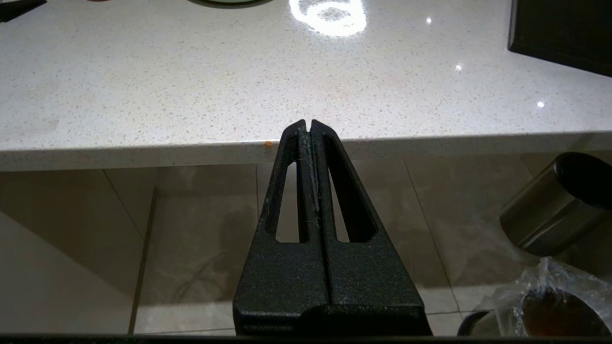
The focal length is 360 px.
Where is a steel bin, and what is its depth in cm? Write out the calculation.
Pixel: (563, 202)
Edge pixels: (543, 172), (584, 234)
Size in pixels = √((584 - 543)² + (234 - 172)²) = 74 px
True size ≈ 22.2 cm
Distance = focal length × true size / size in pixels = 360 × 22.2 / 74 = 108.0 cm
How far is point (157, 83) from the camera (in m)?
0.449
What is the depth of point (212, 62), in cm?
48.0
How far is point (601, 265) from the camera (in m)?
1.167
